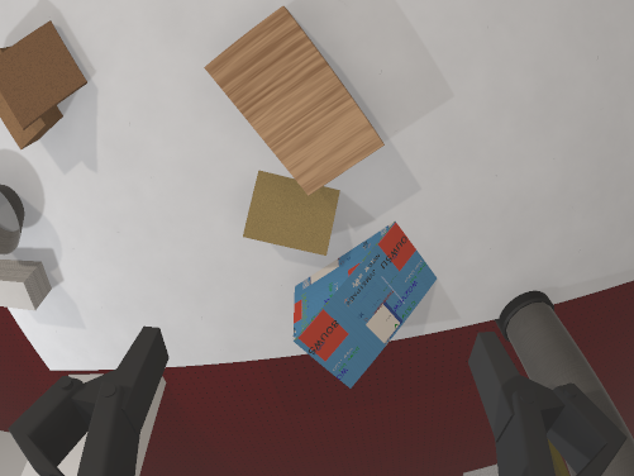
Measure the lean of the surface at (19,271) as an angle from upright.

around 0°

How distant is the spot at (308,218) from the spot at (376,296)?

around 12.3 centimeters

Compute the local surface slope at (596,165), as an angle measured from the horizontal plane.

around 0°

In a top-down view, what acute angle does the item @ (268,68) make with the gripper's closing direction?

around 54°

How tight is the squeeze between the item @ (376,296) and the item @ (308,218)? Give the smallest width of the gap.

around 3.4 centimeters

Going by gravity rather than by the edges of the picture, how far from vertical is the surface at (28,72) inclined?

around 52°

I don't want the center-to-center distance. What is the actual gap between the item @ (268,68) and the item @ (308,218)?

around 0.6 centimeters

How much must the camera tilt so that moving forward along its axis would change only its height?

around 30°

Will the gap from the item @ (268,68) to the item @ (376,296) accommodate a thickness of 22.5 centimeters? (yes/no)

no

